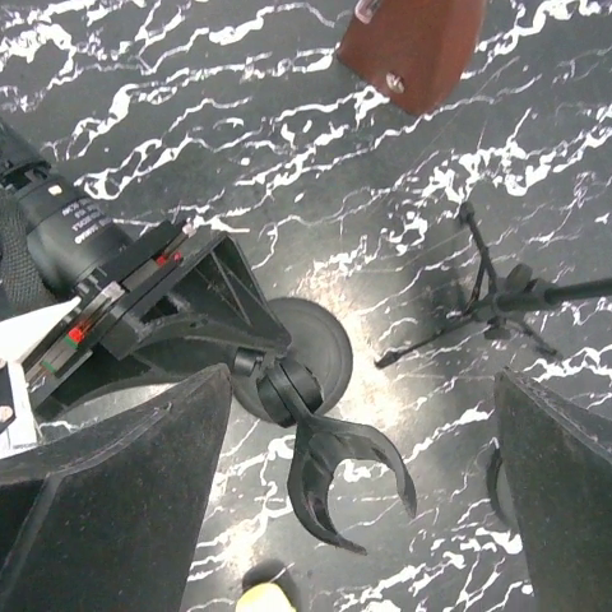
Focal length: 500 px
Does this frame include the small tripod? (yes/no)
Yes
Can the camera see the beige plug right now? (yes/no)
No
